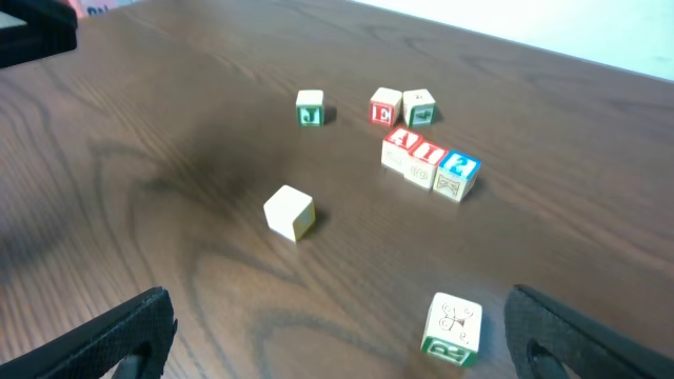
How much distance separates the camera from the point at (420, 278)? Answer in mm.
265 mm
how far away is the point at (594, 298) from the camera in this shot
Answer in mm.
248 mm
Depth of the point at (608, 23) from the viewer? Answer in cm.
48.5 cm
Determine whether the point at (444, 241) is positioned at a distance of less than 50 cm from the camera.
yes
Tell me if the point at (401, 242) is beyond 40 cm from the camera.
no
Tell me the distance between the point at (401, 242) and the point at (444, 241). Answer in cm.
3.6 cm
